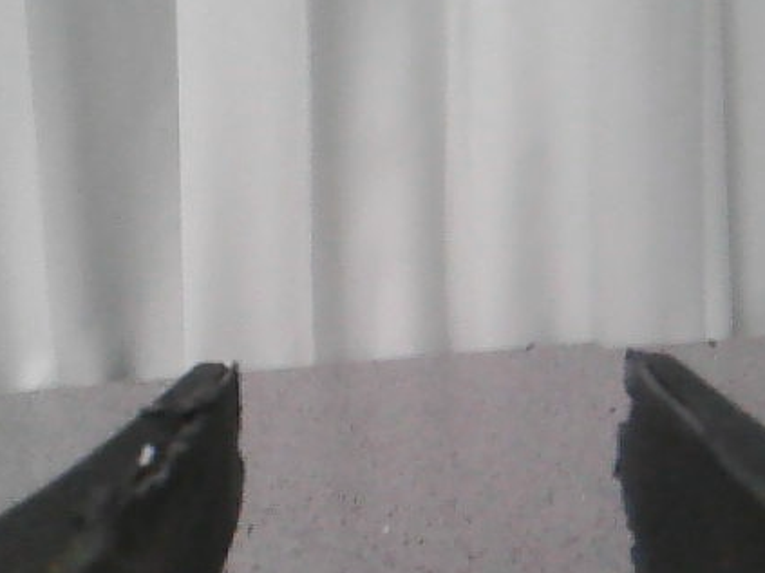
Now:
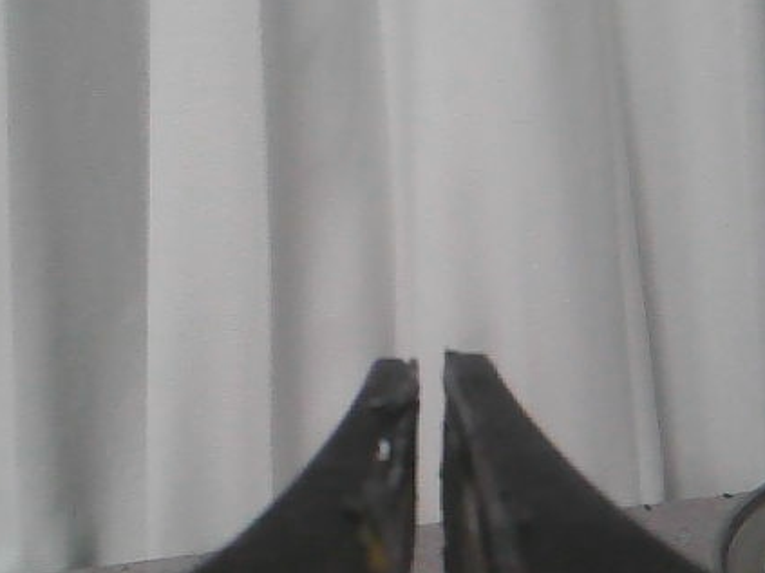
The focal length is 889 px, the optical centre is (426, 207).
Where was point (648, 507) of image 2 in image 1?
[713, 343]
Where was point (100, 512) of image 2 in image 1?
[135, 327]
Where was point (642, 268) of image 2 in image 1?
[724, 86]
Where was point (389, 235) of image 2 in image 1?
[441, 44]
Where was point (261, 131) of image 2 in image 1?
out of view
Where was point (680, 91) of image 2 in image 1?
out of view
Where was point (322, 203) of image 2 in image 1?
[368, 3]
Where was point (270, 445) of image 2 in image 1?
[310, 265]
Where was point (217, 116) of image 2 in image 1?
out of view
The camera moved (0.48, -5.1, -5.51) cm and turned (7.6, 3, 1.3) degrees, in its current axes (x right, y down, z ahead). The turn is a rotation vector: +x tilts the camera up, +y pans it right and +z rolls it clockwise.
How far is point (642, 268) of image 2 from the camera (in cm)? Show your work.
In image 1: (724, 86)
Lens distortion: small
Without the rotation = (724, 86) rotated by (-7.6, -3, -1.3) degrees = (669, 200)
Disparity in y = 200 - 268 = -68 px
Pixels from centre = 200 - 207 = -7 px
Depth = (focal length * move down - pixels from centre * move ahead) / disparity = (889 * (-5.1) - (-7) * (-5.51)) / (-68) = (-4533.9 - 38.57) / (-68) = -4572.47 / (-68) = 67.2 cm
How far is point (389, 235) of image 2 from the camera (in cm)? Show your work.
In image 1: (441, 44)
Lens distortion: small
Without the rotation = (441, 44) rotated by (-7.6, -3, -1.3) degrees = (392, 164)
Disparity in y = 164 - 235 = -71 px
Pixels from centre = 164 - 207 = -43 px
Depth = (focal length * move down - pixels from centre * move ahead) / disparity = (889 * (-5.1) - (-43) * (-5.51)) / (-71) = (-4533.9 - 236.93) / (-71) = -4770.83 / (-71) = 67.2 cm
